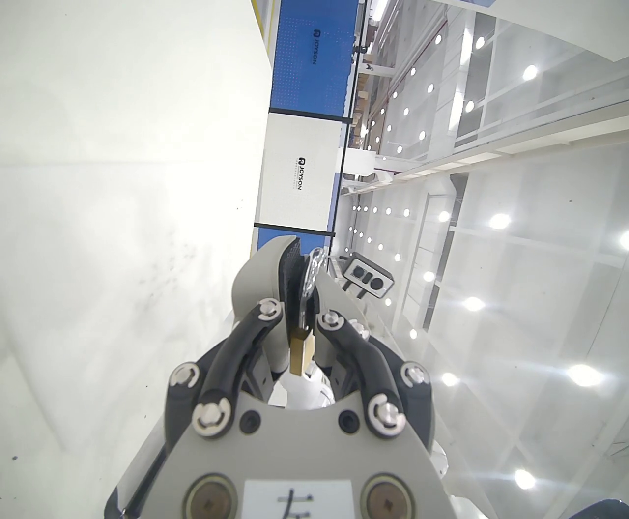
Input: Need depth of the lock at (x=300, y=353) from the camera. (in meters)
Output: 0.12 m
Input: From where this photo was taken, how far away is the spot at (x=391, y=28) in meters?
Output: 5.97 m
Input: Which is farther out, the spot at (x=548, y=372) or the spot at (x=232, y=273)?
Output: The spot at (x=548, y=372)
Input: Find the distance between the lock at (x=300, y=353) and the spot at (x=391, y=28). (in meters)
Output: 8.97 m
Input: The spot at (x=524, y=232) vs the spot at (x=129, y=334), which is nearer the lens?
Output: The spot at (x=129, y=334)
